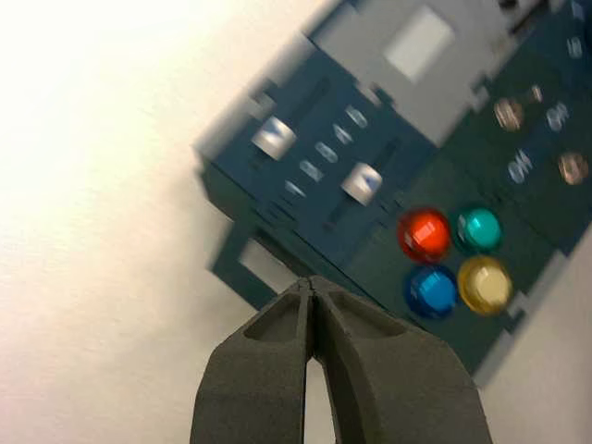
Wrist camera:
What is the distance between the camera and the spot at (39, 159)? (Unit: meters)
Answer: 0.299
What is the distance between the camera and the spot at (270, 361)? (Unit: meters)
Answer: 0.079
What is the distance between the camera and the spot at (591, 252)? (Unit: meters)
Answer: 0.354
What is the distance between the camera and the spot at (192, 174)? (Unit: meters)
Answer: 0.314
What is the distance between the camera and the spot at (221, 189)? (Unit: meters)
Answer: 0.230
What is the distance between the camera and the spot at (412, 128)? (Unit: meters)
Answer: 0.251
